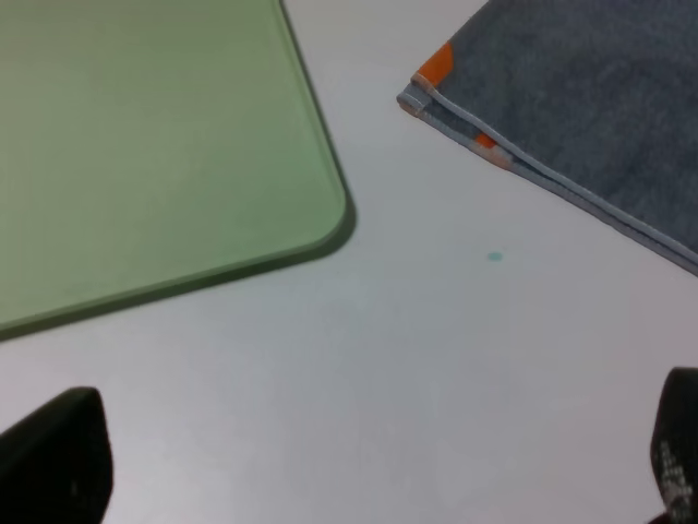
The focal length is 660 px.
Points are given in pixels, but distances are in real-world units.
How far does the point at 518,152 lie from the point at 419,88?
86mm

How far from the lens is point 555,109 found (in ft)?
1.486

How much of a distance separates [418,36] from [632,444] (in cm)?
33.0

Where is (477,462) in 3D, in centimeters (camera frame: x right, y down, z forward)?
(6.5, 10.4, 34.5)

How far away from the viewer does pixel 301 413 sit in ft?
1.194

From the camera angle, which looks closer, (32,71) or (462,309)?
(462,309)

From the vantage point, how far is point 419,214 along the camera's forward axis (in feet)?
1.405

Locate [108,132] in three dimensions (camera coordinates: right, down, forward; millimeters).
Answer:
(-173, -91, 479)

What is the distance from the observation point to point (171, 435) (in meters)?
0.362

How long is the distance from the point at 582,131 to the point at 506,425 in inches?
8.19

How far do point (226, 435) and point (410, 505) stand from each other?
105 mm

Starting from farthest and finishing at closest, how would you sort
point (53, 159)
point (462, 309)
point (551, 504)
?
point (53, 159)
point (462, 309)
point (551, 504)

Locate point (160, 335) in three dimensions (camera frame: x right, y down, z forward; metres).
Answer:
(-0.112, 0.045, 0.394)

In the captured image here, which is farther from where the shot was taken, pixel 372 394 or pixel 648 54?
pixel 648 54

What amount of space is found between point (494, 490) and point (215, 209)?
0.242 m

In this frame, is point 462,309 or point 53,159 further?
point 53,159

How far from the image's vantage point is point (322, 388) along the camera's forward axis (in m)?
0.371

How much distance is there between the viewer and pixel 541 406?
0.358 metres

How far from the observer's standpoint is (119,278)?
0.414m

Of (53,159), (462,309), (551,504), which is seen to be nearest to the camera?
(551,504)

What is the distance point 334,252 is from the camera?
417 mm

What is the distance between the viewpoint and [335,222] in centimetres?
41.7

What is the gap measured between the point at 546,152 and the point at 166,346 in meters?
0.271
